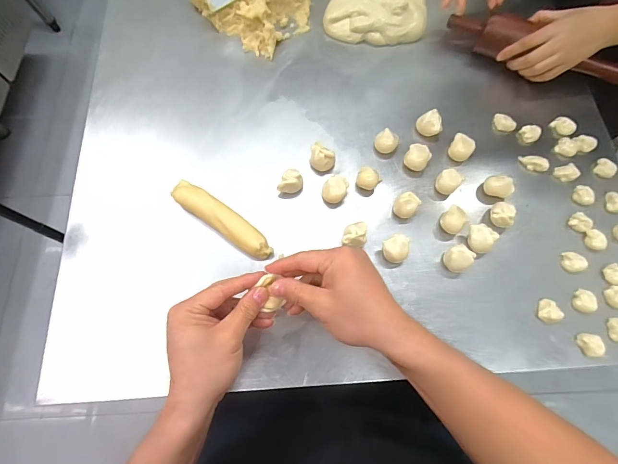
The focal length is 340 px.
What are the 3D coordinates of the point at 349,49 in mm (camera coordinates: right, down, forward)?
(68, -307, 572)

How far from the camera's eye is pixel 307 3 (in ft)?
1.924

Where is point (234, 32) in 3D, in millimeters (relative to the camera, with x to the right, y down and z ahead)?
(-125, -335, 568)

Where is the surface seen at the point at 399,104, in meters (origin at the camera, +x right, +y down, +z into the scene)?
(0.144, -0.201, 0.536)

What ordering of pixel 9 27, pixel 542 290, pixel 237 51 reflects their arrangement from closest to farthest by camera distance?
pixel 542 290
pixel 237 51
pixel 9 27

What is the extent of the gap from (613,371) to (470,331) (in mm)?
1370

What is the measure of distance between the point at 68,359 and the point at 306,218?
1.136 feet

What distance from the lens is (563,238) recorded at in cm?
47.0

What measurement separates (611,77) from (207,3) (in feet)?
2.115

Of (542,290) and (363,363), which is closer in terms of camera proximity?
(363,363)

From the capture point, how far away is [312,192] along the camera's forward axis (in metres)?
0.491

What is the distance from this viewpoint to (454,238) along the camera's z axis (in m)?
0.474

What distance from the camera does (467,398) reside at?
290 millimetres

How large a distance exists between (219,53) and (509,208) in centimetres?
50.9

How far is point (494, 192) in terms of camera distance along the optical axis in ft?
1.562

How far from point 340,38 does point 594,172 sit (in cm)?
44.8

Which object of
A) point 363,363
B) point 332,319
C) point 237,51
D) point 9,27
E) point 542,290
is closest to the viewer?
point 332,319

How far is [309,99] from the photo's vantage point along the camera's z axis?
536 mm

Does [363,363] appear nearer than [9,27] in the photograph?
Yes

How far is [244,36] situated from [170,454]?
58.2cm

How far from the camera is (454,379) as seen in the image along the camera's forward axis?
28.7 centimetres

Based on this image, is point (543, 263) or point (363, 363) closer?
point (363, 363)

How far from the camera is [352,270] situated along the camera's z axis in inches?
11.93
